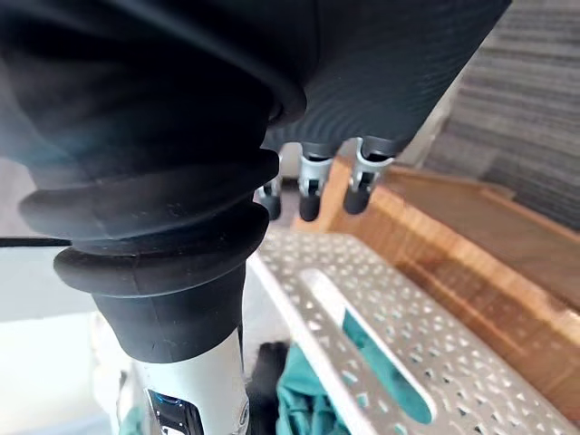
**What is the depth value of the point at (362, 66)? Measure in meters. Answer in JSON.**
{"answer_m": 0.060}

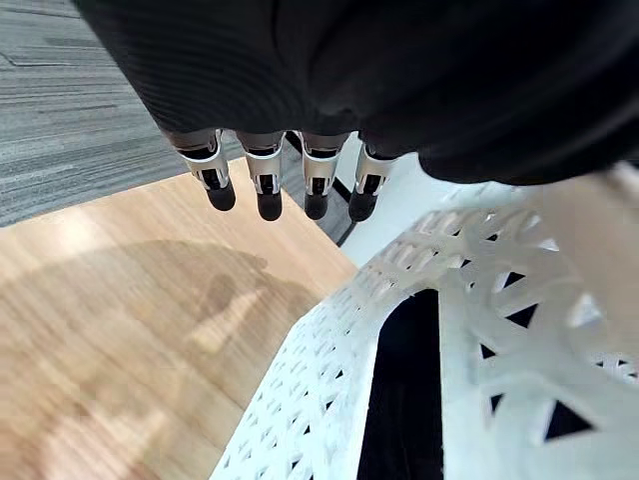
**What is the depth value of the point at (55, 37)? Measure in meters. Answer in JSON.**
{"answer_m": 0.788}

